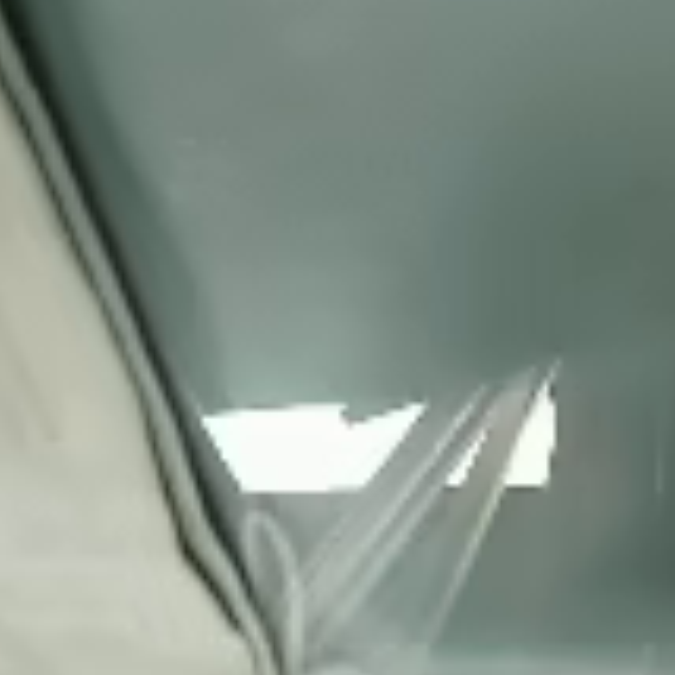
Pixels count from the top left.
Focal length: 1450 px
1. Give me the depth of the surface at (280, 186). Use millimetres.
152
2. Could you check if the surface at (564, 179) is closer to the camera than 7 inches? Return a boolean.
true
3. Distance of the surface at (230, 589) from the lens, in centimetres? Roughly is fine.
19
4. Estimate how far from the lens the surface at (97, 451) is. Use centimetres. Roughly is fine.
19
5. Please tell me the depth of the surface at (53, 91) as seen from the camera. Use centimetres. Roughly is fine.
16
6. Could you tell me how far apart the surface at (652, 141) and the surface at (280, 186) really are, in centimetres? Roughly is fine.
4
